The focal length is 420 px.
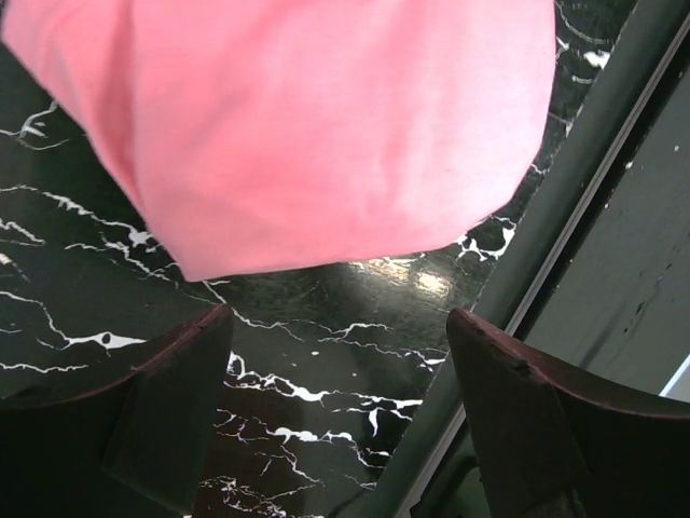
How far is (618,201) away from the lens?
0.802 ft

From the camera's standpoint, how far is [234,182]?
0.177 m

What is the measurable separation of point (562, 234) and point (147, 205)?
0.227 meters

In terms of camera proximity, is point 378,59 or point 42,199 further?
point 42,199

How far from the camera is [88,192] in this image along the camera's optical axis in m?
0.211

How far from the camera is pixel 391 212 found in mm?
199

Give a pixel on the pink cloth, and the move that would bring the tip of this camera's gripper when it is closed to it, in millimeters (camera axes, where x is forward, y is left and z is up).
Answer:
(323, 130), offset (31, 8, 76)

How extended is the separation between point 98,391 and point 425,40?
0.572 ft

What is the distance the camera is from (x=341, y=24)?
0.174 meters

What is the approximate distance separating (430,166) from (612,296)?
0.162 m

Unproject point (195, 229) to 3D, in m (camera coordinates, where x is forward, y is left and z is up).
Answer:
(0.180, 0.065, 0.014)

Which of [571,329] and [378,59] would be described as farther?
[571,329]

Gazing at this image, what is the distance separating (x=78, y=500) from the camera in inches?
2.64

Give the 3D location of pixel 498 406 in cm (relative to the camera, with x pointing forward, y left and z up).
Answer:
(10.3, -3.8, -3.5)

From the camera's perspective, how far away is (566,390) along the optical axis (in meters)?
0.078

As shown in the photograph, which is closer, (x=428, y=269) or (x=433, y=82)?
(x=433, y=82)

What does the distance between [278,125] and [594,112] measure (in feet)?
0.570

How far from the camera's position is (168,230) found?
0.178 meters
